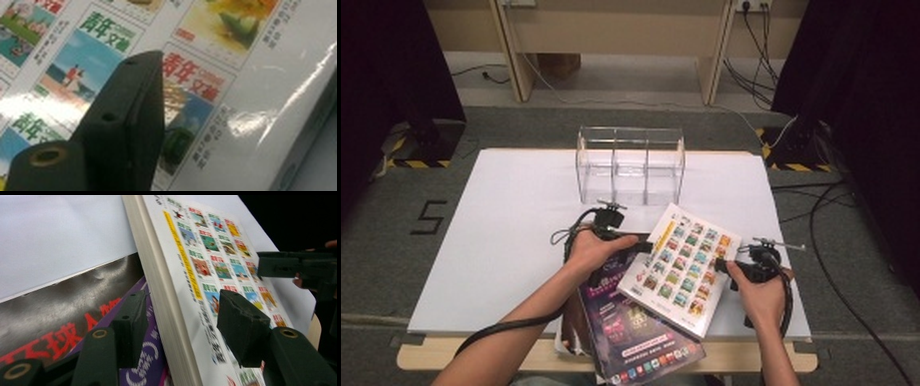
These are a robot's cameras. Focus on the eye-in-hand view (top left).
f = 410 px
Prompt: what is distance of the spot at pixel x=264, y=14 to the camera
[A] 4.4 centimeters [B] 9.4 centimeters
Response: B

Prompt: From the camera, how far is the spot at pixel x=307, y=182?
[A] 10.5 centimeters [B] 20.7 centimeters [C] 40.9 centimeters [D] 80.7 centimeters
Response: A

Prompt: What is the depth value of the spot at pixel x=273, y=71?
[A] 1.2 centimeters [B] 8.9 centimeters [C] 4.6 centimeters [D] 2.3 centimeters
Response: B

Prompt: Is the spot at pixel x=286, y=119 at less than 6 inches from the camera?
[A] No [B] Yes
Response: B

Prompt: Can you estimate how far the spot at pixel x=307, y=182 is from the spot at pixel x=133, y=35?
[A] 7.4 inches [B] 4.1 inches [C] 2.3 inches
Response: C

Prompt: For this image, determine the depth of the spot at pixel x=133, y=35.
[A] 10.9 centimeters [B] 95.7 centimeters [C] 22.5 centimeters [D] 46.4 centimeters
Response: A

